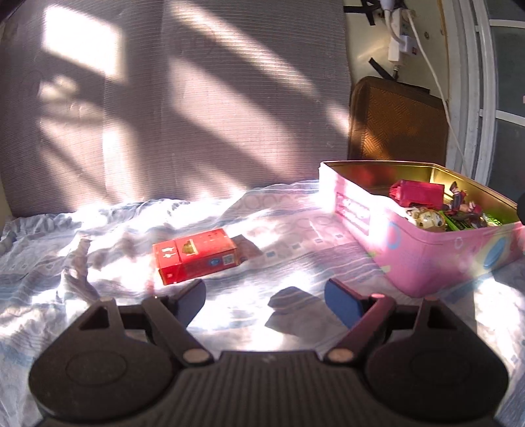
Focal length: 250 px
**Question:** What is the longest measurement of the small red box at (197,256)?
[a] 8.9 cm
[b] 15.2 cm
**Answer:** a

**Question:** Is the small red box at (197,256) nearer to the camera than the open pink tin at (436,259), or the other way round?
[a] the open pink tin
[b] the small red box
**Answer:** a

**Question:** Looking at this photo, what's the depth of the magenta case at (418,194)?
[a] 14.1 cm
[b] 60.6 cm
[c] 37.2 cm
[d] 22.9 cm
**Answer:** c

